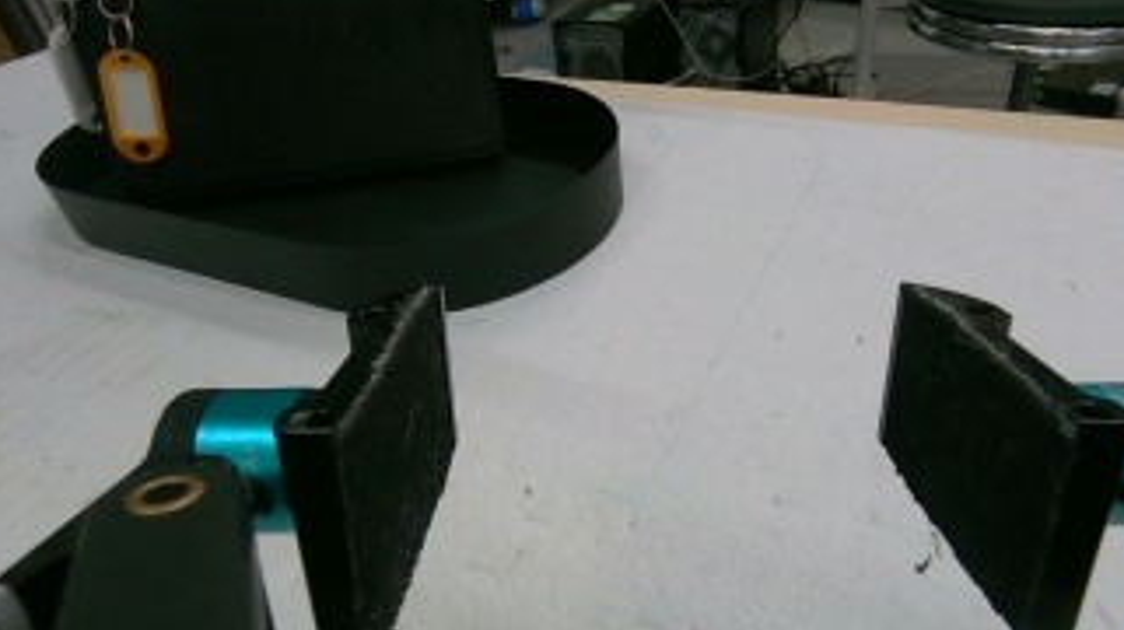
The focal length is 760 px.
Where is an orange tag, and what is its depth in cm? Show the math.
Location: (127, 75)
Edge pixels: (123, 49), (142, 163)
Size in the image = √((142 − 123)² + (163 − 49)²) = 116 px
Actual size ≈ 4.8 cm
Depth = focal length × actual size ÷ size in the image = 760 × 4.8 ÷ 116 = 31.4 cm
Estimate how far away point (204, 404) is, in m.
0.092
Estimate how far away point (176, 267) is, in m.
0.320
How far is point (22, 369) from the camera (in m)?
0.277
